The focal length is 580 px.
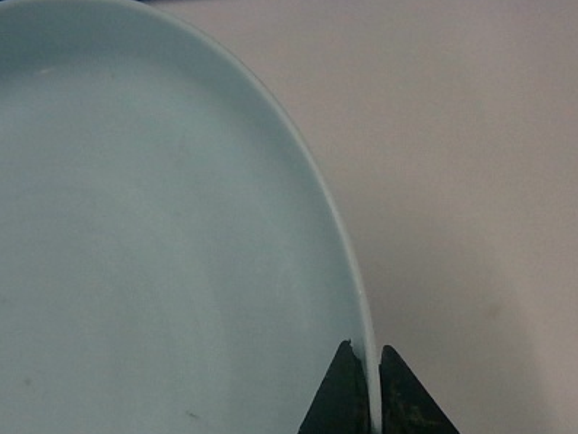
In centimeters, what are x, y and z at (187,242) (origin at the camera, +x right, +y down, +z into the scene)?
(-2.2, 0.6, 12.7)

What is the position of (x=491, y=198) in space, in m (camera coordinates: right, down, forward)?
(0.082, -0.007, 0.233)

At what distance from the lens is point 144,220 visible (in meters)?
0.133

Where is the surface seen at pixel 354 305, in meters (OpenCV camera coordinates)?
(0.010, 0.014, 0.093)

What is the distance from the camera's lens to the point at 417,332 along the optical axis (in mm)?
209

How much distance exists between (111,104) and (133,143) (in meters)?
0.012

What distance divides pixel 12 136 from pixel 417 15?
0.687ft

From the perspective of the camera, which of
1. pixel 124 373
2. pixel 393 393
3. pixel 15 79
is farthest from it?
pixel 15 79

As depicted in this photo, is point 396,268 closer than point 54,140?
No

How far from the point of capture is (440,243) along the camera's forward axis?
0.226 m

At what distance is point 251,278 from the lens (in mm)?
118

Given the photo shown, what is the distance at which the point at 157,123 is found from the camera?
5.27 inches

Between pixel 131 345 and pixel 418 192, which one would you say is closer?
pixel 131 345

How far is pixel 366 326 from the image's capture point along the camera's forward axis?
92mm

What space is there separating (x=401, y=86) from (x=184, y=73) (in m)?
0.163

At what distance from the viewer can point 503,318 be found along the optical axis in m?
0.208

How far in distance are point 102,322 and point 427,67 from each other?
7.92 inches

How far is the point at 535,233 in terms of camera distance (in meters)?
0.223

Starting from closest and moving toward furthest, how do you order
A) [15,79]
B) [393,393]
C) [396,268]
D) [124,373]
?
[393,393], [124,373], [15,79], [396,268]

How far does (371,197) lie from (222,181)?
0.414ft

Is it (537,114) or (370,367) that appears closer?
(370,367)

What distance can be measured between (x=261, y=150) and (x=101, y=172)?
44 millimetres

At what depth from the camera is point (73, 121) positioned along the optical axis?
0.145 m
